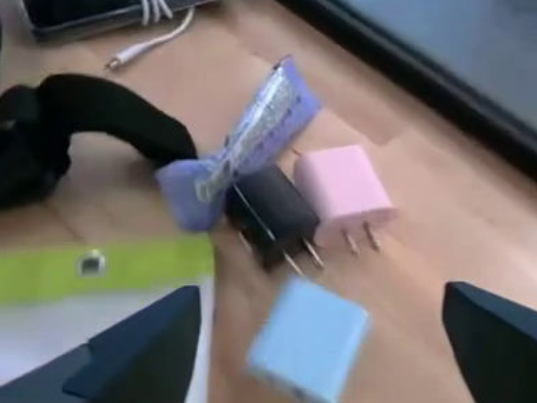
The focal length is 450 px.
**Tell me whether the light-blue charger block located at x=312, y=344 is above or below the gripper axis in the wrist view, and how far. Roughly is fine.**
6 centimeters down relative to the gripper axis.

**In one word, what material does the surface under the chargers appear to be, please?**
Wood

**From where the fingers are now, what move reaches the purple wrapper located at x=249, y=132? Give all three directions. Roughly is fine.**
About 3 centimeters left, 2 centimeters up and 15 centimeters forward.

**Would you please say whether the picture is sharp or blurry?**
Somewhat blurry

**Lateral shift needed to align the end effector with the pink charger located at x=346, y=191? Roughly is fine.**
Best guess: 2 centimeters right.

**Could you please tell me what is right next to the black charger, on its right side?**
The pink charger

